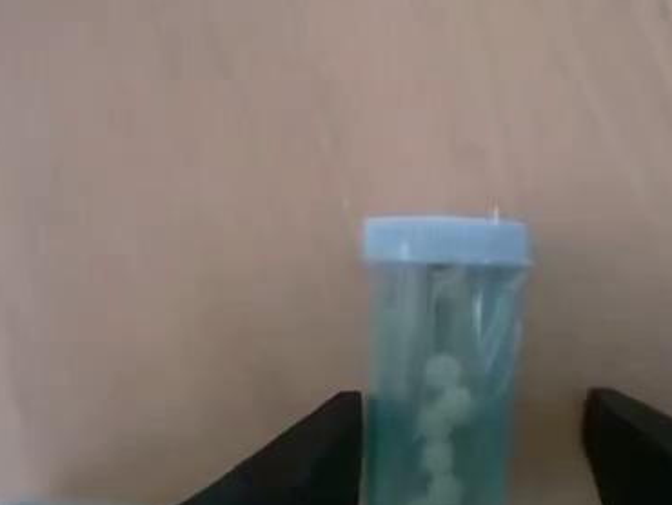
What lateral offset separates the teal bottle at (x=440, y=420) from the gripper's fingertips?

0.8 cm left

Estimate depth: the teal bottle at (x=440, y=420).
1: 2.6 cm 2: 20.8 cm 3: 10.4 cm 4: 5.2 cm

3

